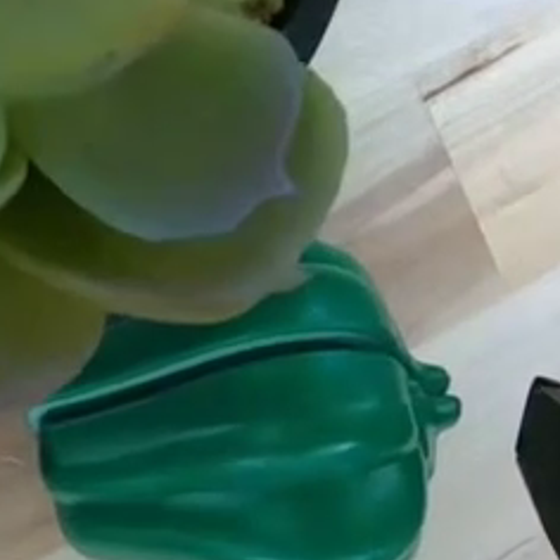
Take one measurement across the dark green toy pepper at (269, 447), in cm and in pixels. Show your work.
Real size ≈ 5.7 cm
Endpoints: (63, 528), (448, 378)
Size in the image = sqrt((448 - 63)^2 + (528 - 378)^2) = 413 px
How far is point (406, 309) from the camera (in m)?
0.135
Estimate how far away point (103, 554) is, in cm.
10.4
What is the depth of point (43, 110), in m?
0.049
